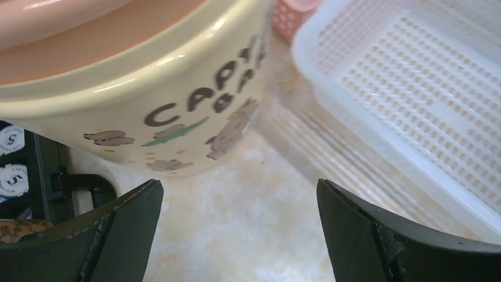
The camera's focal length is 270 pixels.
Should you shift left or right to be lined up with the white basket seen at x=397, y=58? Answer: The white basket seen at x=397, y=58? right.
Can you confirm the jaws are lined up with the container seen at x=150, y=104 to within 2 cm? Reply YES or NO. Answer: NO
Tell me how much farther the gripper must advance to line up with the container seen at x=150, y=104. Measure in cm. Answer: Roughly 2.2 cm.
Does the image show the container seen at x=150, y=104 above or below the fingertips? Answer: In the image, the container seen at x=150, y=104 is above the fingertips.
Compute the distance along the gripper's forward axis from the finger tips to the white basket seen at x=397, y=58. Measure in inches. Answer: Roughly 9.6 in ahead of the tips.
